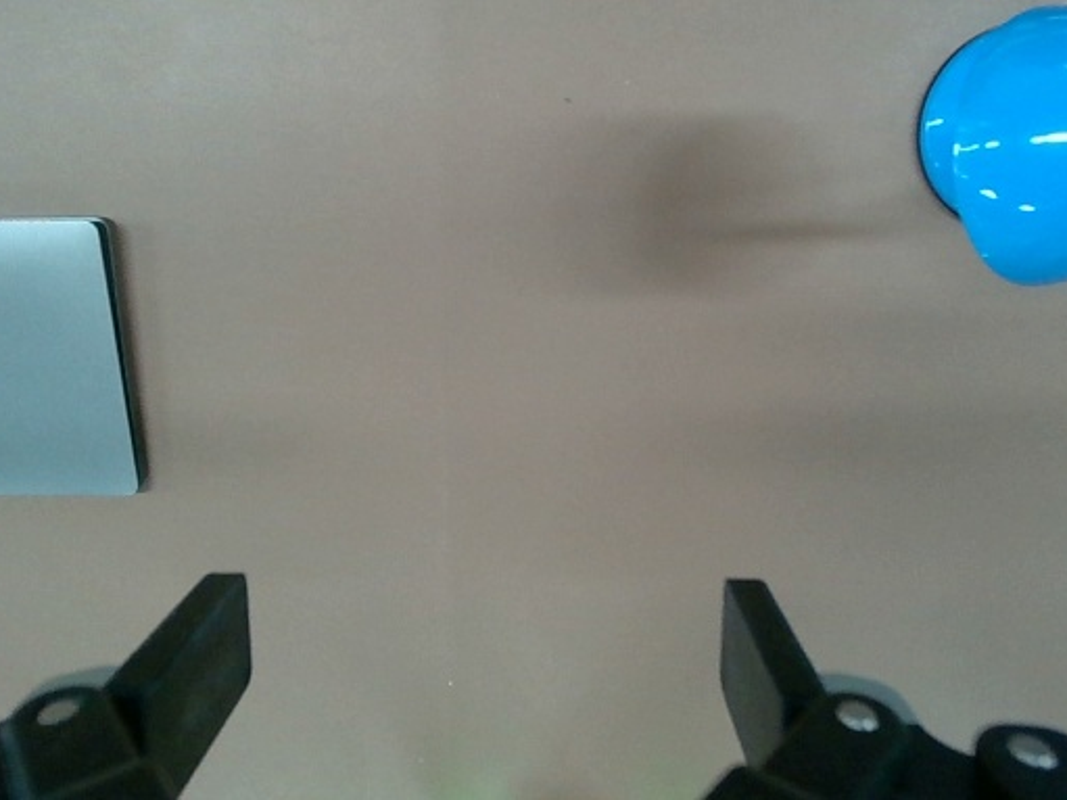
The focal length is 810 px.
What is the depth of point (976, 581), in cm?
62.0
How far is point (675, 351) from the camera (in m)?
0.588
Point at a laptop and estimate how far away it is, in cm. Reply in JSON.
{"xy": [1, 360], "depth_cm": 59.2}
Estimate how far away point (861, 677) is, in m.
0.639
